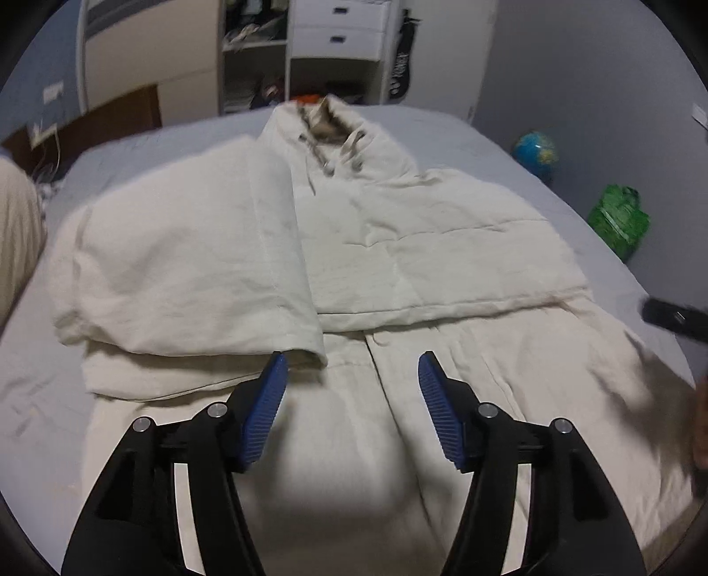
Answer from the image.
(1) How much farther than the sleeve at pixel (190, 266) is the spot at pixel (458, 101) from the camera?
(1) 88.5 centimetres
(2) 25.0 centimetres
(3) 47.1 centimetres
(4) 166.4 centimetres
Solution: (4) 166.4 centimetres
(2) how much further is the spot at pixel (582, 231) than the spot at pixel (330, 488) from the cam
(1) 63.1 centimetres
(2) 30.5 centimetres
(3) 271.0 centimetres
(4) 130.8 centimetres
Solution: (2) 30.5 centimetres
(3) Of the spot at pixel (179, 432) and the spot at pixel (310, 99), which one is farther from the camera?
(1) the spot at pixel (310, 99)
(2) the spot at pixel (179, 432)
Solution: (1) the spot at pixel (310, 99)
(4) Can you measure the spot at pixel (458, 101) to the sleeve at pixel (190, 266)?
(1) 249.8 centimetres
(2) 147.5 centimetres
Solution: (1) 249.8 centimetres
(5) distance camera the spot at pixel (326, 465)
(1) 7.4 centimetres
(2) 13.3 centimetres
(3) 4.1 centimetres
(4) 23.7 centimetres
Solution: (2) 13.3 centimetres
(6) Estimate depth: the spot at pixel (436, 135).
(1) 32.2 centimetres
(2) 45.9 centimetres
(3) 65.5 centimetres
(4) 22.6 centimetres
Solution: (3) 65.5 centimetres
